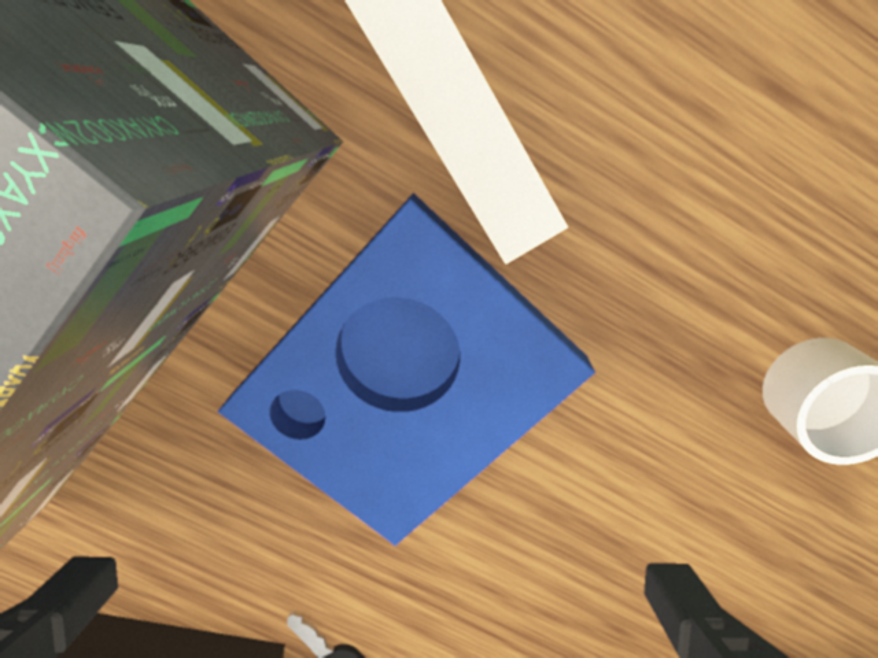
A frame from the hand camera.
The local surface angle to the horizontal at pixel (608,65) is 0°.
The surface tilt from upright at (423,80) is 90°.
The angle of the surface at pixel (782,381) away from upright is 0°.
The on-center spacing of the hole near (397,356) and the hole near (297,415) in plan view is 3.8 cm.
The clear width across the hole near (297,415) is 1.8 cm.
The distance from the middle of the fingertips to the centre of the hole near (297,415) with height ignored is 3.5 cm.
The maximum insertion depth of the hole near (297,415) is 1.1 cm.
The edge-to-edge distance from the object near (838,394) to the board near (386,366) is 5.7 cm.
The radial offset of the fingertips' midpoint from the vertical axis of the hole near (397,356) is 1.8 cm.
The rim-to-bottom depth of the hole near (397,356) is 0.9 cm.
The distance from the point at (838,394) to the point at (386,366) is 14.2 cm.
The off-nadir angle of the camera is 21°.
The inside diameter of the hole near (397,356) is 3.7 cm.
